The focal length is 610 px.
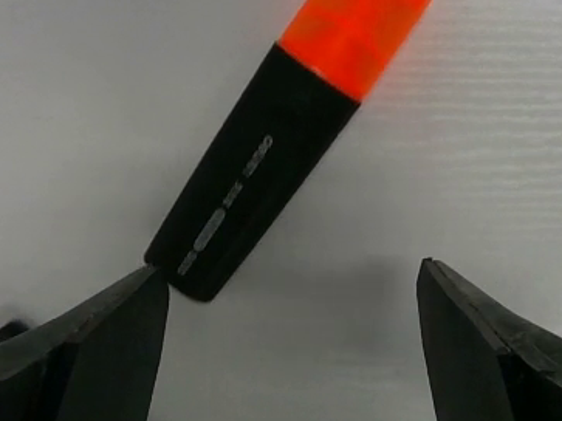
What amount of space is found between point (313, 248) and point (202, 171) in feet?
0.131

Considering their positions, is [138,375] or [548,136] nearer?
[138,375]

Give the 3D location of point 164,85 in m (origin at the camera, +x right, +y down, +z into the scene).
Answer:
(-0.033, -0.036, 0.177)

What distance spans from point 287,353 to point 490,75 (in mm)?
101

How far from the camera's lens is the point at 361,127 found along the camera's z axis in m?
0.172

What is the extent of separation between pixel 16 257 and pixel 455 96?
14.1cm

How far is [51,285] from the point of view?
7.65 inches

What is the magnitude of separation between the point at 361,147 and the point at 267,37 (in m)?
0.041

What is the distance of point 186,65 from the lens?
17.5cm

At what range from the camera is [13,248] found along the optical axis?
19.4 centimetres

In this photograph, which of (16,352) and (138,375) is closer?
(16,352)

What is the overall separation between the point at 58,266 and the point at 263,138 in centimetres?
8.0

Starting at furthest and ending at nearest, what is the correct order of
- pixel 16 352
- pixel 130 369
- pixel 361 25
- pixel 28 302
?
pixel 28 302
pixel 361 25
pixel 130 369
pixel 16 352

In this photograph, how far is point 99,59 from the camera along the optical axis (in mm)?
178

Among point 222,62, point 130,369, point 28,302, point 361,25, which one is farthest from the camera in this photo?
point 28,302

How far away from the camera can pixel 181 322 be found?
0.627ft

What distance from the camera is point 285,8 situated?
0.552ft

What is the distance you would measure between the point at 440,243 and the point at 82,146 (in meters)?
0.109

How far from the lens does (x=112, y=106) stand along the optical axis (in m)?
0.180

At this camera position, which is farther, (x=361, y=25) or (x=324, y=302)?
(x=324, y=302)

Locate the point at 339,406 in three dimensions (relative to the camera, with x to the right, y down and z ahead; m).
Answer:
(0.018, 0.061, 0.190)

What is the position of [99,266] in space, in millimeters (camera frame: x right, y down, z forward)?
(-55, 17, 191)

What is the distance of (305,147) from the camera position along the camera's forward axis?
6.36 inches
